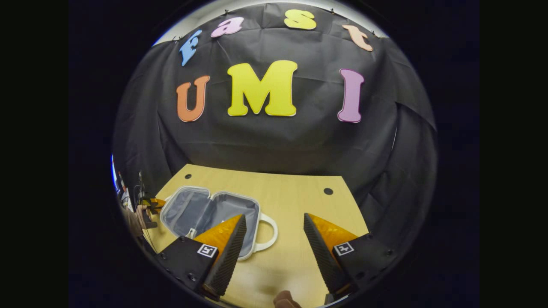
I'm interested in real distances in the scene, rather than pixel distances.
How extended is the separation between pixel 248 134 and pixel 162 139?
68.1 centimetres

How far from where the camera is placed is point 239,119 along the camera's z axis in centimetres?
69.4

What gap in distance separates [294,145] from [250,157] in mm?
263

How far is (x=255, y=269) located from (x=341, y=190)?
0.62 m

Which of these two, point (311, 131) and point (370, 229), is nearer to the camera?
point (311, 131)

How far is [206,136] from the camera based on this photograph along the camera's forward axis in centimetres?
75.8

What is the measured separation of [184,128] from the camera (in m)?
0.75

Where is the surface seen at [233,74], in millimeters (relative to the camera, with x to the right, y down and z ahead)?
(-192, -543, 564)

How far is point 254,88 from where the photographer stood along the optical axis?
1.970ft

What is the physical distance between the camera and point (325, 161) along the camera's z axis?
2.544 feet

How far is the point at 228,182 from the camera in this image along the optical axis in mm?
766

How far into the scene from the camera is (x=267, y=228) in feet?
1.63

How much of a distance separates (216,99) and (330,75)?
0.60m

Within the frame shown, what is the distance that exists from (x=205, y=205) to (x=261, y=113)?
553 millimetres

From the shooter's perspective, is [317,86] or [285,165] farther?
[285,165]

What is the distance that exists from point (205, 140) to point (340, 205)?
0.85 metres

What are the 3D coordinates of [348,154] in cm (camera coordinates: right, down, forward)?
(45.1, -8.4, 73.1)

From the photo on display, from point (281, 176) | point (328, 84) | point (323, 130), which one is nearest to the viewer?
point (328, 84)

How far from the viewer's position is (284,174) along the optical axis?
2.789 feet

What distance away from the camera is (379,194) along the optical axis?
0.85 m

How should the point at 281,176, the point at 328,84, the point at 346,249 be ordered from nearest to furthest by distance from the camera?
the point at 346,249
the point at 328,84
the point at 281,176

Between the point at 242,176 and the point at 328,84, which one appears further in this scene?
the point at 242,176

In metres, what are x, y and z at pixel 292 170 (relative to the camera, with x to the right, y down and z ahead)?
(0.129, 0.024, 0.831)
